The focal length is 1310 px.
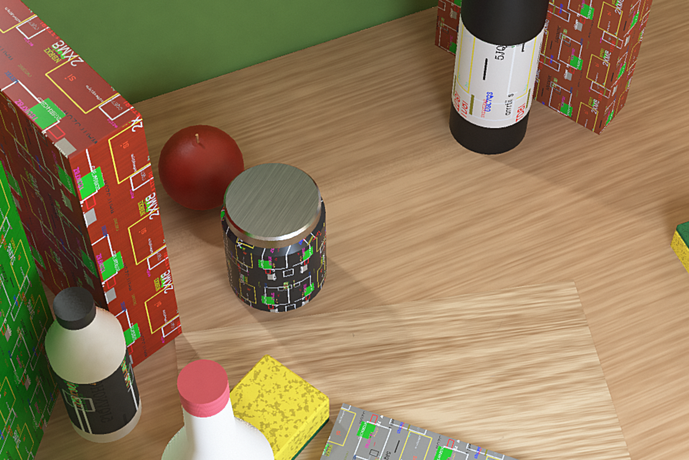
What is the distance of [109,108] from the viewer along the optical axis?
0.910 meters

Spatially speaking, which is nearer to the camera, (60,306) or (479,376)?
(60,306)

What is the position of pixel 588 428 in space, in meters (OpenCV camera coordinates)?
(0.204, 0.165, 1.091)

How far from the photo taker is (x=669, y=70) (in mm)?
1329

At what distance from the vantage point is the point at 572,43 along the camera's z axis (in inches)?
47.83

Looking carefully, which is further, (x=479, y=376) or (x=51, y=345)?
(x=479, y=376)

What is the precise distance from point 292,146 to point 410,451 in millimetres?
348

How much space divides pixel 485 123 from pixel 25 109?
1.561ft

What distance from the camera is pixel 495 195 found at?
1234mm

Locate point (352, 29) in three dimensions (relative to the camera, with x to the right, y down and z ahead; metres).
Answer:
(0.009, -0.208, 1.358)

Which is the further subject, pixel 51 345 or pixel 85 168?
pixel 51 345

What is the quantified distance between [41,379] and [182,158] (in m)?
0.238

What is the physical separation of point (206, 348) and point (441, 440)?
22.0cm

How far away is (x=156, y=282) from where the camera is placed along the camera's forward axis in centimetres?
106.1

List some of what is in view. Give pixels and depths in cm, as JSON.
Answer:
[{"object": "bottle", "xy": [92, 367], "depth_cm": 98.8}]

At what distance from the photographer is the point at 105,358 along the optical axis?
991mm

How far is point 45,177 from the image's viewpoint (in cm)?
95.8

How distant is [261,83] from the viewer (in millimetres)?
1317
